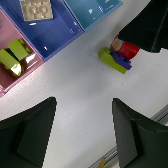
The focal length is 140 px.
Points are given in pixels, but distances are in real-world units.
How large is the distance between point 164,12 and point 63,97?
0.752ft

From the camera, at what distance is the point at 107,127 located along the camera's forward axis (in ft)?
1.13

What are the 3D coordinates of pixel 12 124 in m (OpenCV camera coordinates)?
(-0.039, 0.022, 0.075)

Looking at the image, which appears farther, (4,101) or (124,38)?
(4,101)

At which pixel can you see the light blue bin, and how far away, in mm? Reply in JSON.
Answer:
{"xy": [91, 10], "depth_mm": 267}

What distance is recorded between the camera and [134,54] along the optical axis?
24.8cm

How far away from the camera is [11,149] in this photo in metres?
0.07

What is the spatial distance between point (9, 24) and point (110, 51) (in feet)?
0.63

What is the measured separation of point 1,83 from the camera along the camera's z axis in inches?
8.09

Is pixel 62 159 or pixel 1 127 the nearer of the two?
pixel 1 127

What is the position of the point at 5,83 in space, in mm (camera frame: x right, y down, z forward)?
(-122, -1, 214)

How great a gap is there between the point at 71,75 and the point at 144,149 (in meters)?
0.24

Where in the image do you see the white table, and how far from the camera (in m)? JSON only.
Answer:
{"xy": [80, 80], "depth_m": 0.300}

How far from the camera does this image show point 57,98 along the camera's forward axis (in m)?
0.30

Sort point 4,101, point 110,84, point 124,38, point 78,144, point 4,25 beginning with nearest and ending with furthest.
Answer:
point 124,38
point 4,25
point 4,101
point 110,84
point 78,144

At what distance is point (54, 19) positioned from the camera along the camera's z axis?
25.7cm

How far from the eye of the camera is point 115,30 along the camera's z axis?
289 mm

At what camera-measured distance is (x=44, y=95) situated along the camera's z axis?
0.29 m

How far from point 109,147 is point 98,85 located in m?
0.18
